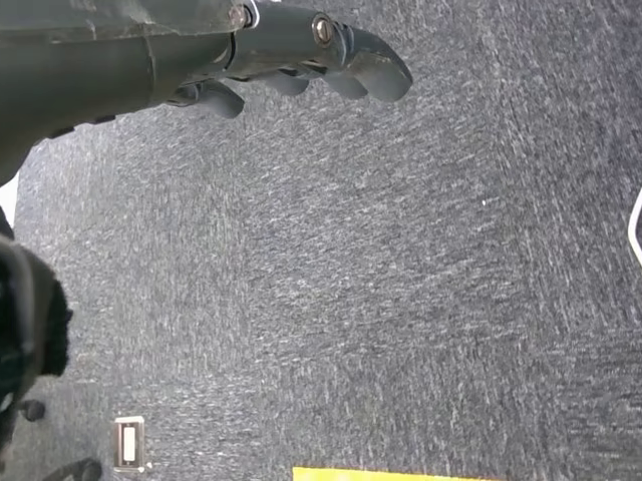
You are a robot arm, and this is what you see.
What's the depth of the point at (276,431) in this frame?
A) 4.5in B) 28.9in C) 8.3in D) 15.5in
B
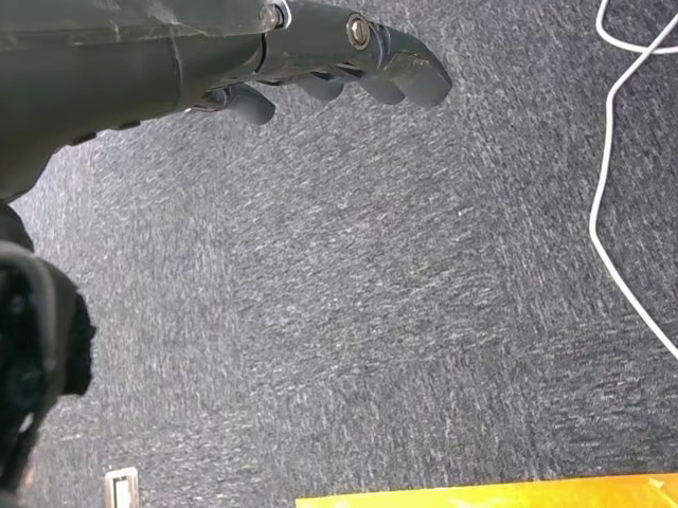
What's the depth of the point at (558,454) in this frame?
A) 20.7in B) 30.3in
A
